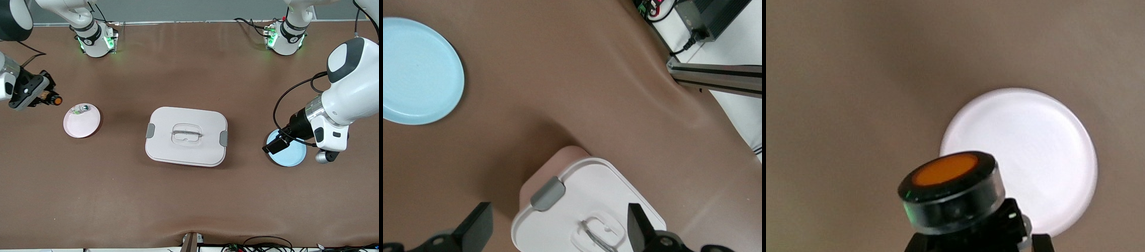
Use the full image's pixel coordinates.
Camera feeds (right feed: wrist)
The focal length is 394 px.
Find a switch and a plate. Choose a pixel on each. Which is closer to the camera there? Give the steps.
Switch: pixel (952, 188), depth ~ 12.4 cm
Plate: pixel (1061, 145), depth ~ 47.0 cm
Depths: 12.4 < 47.0
Closer to the camera: switch
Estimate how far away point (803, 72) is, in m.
0.50
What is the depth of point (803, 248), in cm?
52.8
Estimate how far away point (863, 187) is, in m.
0.51
